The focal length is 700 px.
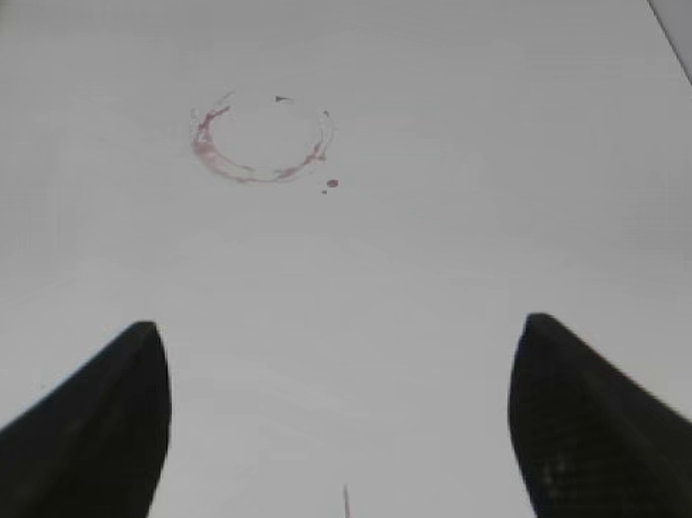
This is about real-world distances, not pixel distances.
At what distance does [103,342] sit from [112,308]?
0.066 feet

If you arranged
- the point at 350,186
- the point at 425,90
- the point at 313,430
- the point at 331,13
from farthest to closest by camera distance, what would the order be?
the point at 331,13, the point at 425,90, the point at 350,186, the point at 313,430

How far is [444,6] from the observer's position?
0.55 m

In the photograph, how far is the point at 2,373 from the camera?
343 mm

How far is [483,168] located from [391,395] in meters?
0.17

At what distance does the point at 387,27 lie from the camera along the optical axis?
1.729 ft

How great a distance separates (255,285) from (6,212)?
5.91 inches

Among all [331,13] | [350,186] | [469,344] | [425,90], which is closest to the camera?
[469,344]

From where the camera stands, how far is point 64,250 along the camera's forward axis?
0.39 metres

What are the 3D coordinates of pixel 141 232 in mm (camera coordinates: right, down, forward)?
(-116, -15, 398)

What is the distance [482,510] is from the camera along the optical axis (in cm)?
32.0

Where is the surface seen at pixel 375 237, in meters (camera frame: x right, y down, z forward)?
(0.017, -0.012, 0.406)

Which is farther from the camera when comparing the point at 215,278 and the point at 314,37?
the point at 314,37

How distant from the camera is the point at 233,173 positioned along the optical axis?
1.405 ft

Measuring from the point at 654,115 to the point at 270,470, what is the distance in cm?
35.7

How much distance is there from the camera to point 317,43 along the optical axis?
0.51m

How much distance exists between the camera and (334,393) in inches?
13.68

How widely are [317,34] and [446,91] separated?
10.9 cm

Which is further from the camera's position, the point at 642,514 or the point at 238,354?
the point at 238,354

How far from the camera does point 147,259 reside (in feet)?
1.27

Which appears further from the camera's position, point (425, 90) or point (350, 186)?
point (425, 90)

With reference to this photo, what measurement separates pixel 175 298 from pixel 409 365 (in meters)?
0.13

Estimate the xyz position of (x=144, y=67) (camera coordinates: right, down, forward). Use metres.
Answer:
(-0.140, -0.133, 0.481)
